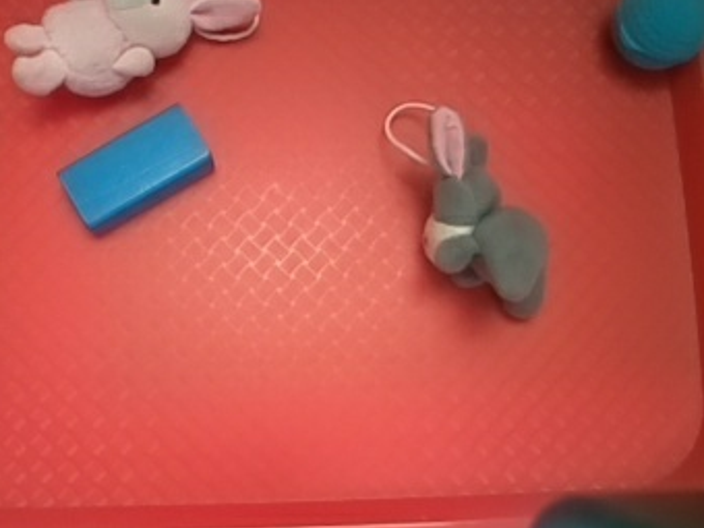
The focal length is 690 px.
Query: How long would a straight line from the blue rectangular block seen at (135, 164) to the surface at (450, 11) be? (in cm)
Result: Just about 17.3 cm.
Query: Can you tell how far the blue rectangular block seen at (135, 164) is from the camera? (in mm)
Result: It's roughly 309 mm from the lens.
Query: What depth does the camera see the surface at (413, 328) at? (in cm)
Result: 32.0 cm from the camera.
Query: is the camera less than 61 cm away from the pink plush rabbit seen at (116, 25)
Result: Yep.
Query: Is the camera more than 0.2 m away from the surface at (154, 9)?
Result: Yep.
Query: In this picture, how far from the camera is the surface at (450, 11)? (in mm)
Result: Its depth is about 358 mm.
